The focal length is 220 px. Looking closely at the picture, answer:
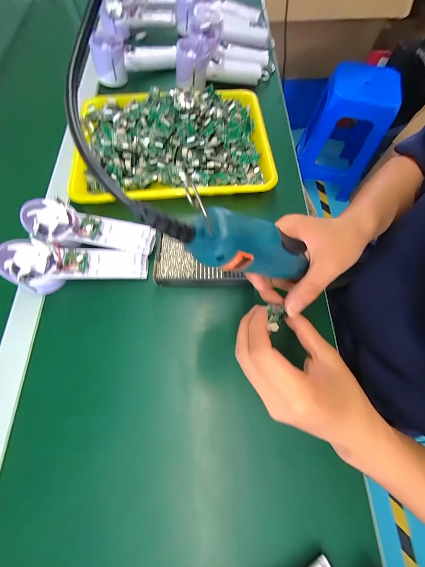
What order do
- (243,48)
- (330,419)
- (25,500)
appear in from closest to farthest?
(330,419) → (25,500) → (243,48)

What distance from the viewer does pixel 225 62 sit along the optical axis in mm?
449

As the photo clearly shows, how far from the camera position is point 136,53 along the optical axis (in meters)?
0.44

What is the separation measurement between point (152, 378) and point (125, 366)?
0.225 ft

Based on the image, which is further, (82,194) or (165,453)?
(165,453)

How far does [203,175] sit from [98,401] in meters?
0.49

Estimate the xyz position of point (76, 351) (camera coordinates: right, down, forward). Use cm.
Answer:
(-30.1, 15.1, 49.7)

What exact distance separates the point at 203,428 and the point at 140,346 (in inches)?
8.96

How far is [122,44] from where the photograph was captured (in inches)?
16.62

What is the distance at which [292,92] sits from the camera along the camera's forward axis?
1.24m

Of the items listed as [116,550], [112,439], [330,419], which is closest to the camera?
[330,419]

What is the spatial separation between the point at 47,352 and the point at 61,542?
307mm

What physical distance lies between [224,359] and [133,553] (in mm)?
341

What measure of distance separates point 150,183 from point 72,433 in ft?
1.56

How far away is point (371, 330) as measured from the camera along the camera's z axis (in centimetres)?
31.4

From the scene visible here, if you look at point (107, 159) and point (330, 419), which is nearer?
point (330, 419)

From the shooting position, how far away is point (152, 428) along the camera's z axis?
450 mm

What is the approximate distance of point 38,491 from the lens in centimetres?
34.2

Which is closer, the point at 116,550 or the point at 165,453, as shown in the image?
the point at 116,550

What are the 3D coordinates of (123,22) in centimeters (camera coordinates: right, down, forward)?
(-19.8, -58.3, 50.0)

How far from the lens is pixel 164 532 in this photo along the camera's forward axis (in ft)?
1.02

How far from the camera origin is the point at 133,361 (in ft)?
1.72

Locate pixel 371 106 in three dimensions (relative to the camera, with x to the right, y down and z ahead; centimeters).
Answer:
(63.1, -70.5, 89.0)
